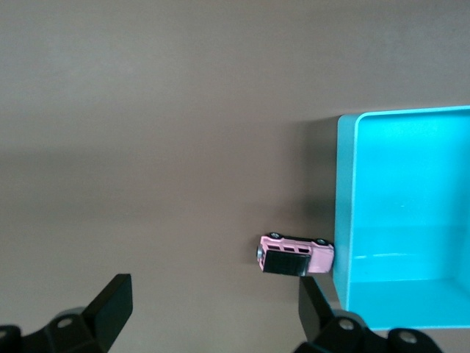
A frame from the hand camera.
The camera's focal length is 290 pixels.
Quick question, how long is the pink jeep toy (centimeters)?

11.0

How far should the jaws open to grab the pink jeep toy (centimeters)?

5.4

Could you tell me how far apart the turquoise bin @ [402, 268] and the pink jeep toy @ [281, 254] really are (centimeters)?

20.2

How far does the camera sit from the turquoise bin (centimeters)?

44.3

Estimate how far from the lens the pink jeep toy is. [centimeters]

40.4

